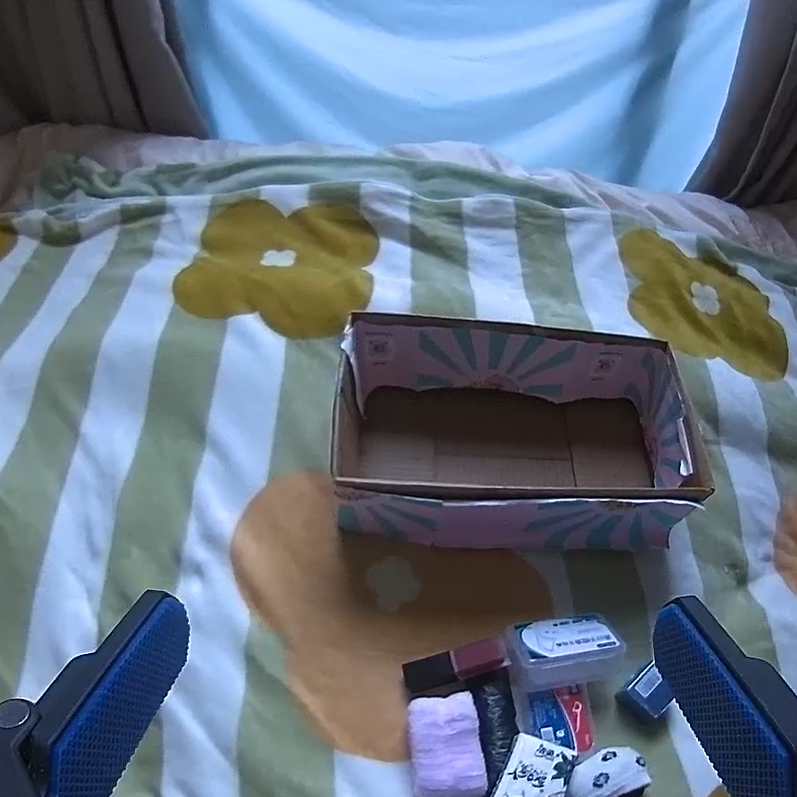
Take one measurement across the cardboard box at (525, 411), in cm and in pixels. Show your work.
True size ≈ 20.4 cm
Edges: (514, 547), (533, 326)
Size in pixels = sqrt((533 - 514)^2 + (547 - 326)^2) = 222 px
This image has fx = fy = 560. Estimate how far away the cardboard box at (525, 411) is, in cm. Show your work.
Distance = focal length * true size / size in pixels = 560 * 20.4 / 222 = 51.5 cm
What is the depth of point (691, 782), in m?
0.352
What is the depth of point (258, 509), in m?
0.480
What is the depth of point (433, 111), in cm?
96.9
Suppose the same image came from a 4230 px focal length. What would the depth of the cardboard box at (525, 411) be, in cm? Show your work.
Distance = focal length * true size / size in pixels = 4230 * 20.4 / 222 = 388.7 cm
